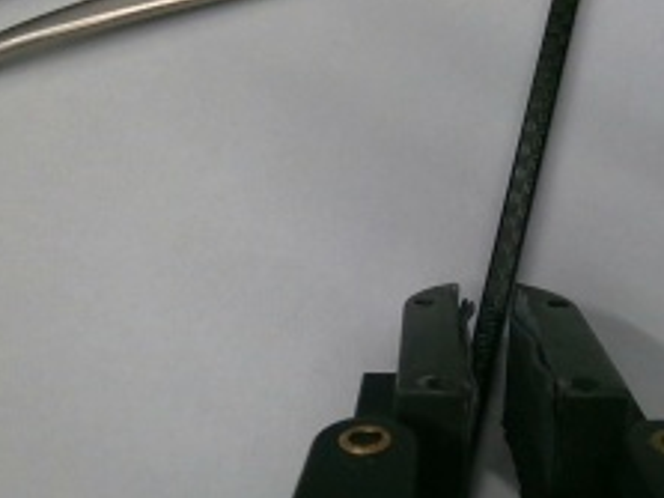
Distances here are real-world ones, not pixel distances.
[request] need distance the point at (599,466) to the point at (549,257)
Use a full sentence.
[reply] A string stretched from the point at (599,466) to the point at (549,257) would measure 0.052 meters.
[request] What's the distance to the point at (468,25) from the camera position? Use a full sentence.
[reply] Along the camera's viewing axis, the point at (468,25) is 0.132 meters out.
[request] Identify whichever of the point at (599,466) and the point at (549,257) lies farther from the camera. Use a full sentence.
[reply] Between the point at (599,466) and the point at (549,257), the more distant from the lens is the point at (549,257).
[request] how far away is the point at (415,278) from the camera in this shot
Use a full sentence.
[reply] The range from the camera to the point at (415,278) is 0.116 meters.
